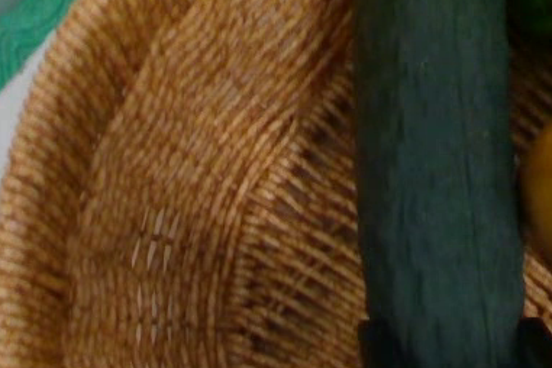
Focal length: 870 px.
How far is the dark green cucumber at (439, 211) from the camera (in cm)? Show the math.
True size ≈ 3.6 cm
Endpoints: (359, 218), (515, 206)
Size in the image = √((515 - 359)² + (218 - 206)²) = 156 px
Depth = focal length · true size / size in the image = 870 · 3.6 / 156 = 20.1 cm
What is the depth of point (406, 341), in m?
0.19
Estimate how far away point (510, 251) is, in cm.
20.0
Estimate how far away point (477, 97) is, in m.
0.21
